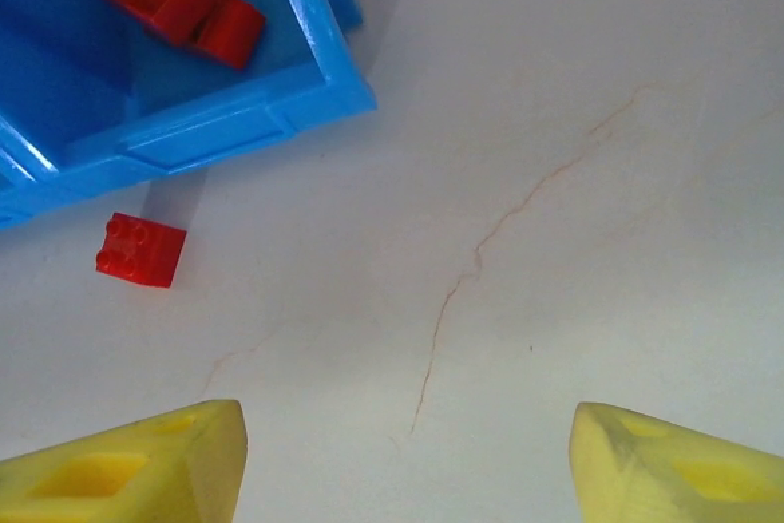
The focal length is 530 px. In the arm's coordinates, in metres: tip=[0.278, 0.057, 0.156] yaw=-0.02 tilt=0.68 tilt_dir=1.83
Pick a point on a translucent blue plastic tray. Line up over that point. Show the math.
Translucent blue plastic tray: at (92, 109)
Spot straight below the gripper: (477, 375)
Gap right in the image ≈ -0.186 m
Gap up in the image ≈ 0.126 m
Image right, in the arm's axes = (cos(yaw), sin(yaw)) = (cos(-0.02), sin(-0.02)) = (1.000, -0.020)
Image up, in the arm's axes = (-sin(yaw), cos(yaw)) = (0.020, 1.000)
Move = gap right × image right + gap up × image up = -0.186 × (1.000, -0.020) + 0.126 × (0.020, 1.000) = (-0.183, 0.130) m
Target = tip + move = (0.278, 0.057) + (-0.183, 0.130) = (0.095, 0.187) m
Distance to move = √((-0.183)² + 0.130²) = 0.224 m
Lined up already (within 0.02 m)? 0.224 ≥ 0.02, so no
